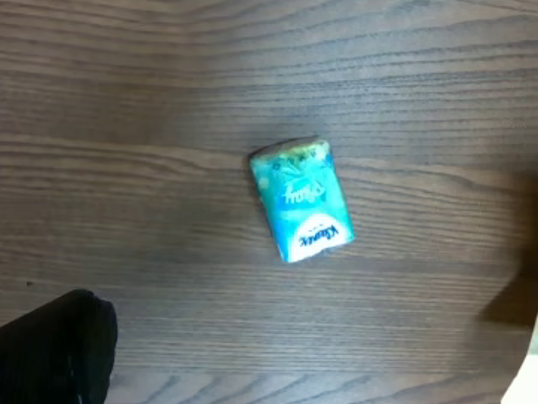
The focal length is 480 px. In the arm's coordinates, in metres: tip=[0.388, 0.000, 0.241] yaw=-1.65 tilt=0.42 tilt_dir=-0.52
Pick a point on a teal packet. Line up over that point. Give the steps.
Teal packet: at (295, 173)
Where the gripper would land: (272, 177)
Offset right in the picture ≈ 0.014 m
Offset up in the picture ≈ 0.003 m
Picture right, in the arm's axes = (cos(yaw), sin(yaw)) = (cos(-1.65), sin(-1.65)) = (-0.079, -0.997)
Picture up, in the arm's axes = (-sin(yaw), cos(yaw)) = (0.997, -0.079)
Move = offset right * picture right + offset up * picture up = 0.014 * (-0.079, -0.997) + 0.003 * (0.997, -0.079) = (0.002, -0.014) m
Target = tip + move = (0.388, 0.000) + (0.002, -0.014) = (0.390, -0.014) m
Length of the move = sqrt(0.002^2 + (-0.014)^2) = 0.014 m
Lined up to begin with (within 0.02 m)? 0.014 < 0.02, so yes
